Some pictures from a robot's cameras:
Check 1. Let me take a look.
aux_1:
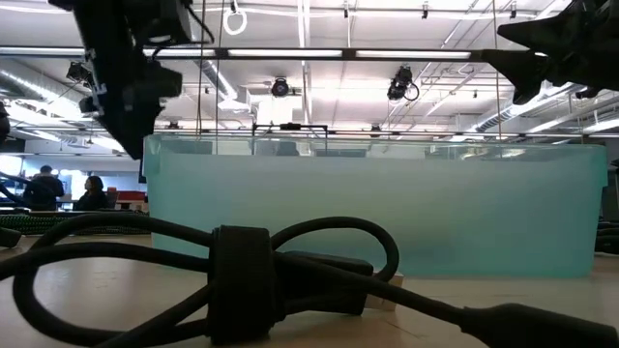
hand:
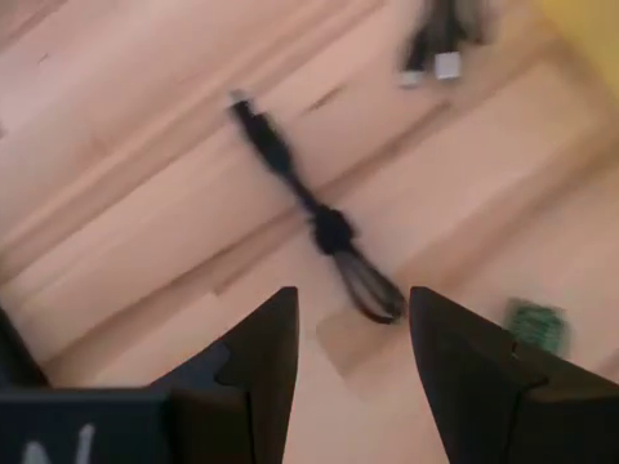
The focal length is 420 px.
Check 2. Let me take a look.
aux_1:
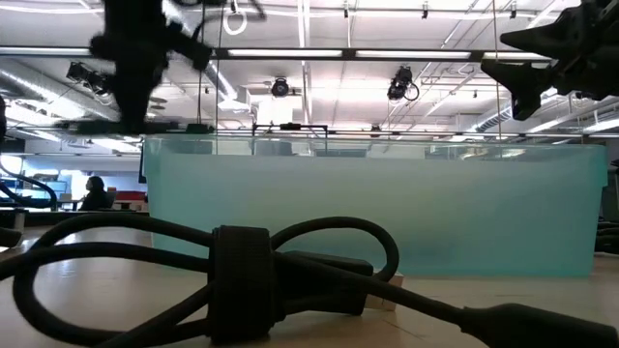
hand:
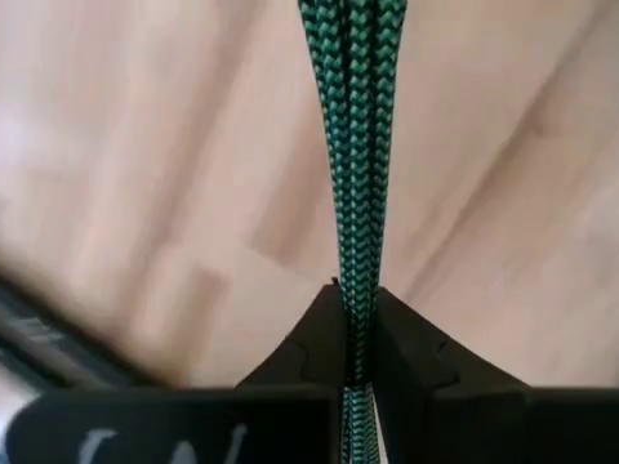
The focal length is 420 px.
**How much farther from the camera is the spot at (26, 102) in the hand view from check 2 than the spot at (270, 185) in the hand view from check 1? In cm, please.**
5.9

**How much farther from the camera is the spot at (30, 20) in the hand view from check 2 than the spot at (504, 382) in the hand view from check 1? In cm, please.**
19.8

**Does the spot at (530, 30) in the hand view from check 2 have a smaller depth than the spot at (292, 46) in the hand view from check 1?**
Yes.

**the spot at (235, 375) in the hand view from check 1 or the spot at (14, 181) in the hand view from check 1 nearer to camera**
spot at (235, 375) in the hand view from check 1

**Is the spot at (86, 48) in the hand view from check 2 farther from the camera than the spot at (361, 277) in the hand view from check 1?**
Yes.

